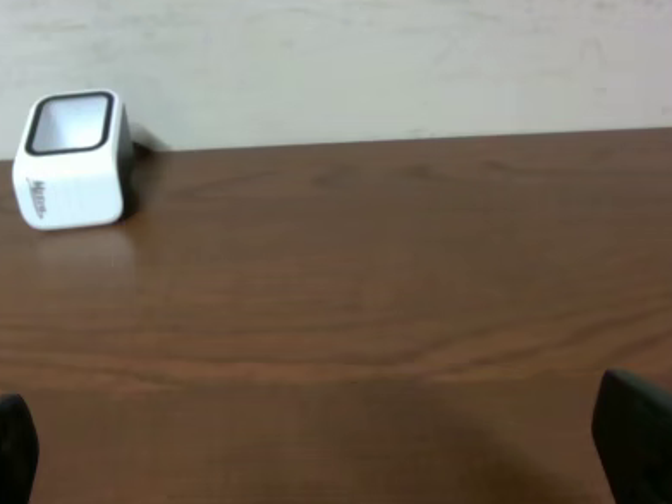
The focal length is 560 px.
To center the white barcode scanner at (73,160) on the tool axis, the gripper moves 8 in left and 3 in down.
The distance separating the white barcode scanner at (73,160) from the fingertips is 17 in.
